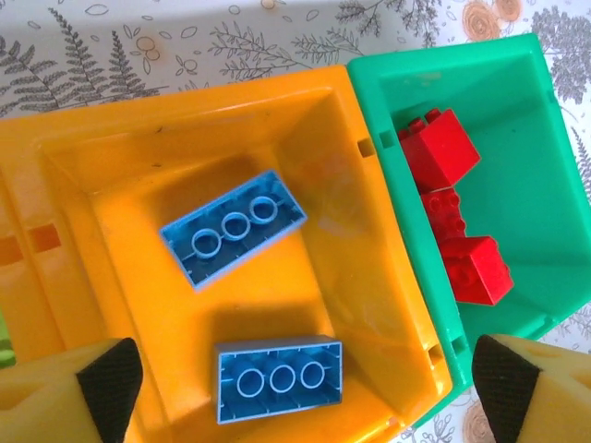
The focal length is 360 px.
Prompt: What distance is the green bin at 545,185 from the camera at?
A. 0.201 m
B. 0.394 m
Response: A

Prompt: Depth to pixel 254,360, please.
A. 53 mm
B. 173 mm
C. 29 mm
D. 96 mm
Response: B

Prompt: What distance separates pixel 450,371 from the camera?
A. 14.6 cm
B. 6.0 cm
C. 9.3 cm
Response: A

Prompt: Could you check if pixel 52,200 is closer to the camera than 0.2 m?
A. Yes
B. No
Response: A

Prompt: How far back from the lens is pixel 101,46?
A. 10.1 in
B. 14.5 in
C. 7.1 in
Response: C

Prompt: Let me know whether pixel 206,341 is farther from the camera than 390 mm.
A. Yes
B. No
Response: B

